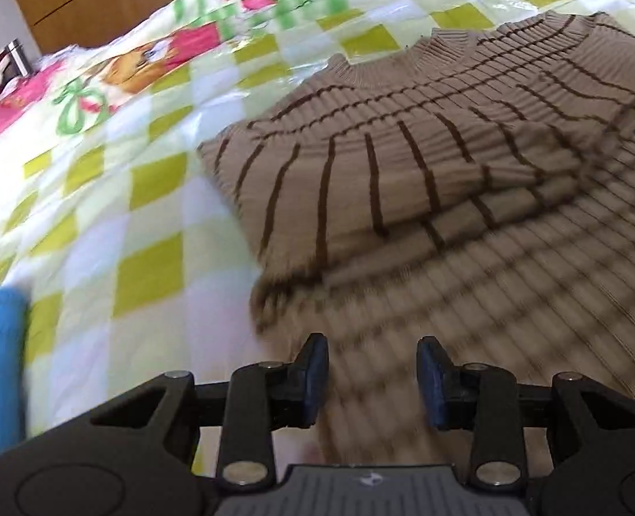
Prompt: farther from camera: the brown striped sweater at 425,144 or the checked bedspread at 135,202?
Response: The checked bedspread.

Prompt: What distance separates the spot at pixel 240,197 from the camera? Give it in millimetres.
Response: 274 millimetres.

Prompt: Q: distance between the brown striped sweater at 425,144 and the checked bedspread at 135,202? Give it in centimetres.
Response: 22.7 centimetres.

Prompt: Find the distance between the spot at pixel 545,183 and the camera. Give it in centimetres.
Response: 21.5 centimetres.

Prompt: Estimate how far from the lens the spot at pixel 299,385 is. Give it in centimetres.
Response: 10.4 centimetres.

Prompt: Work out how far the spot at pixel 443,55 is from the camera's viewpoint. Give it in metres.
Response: 0.351 metres.

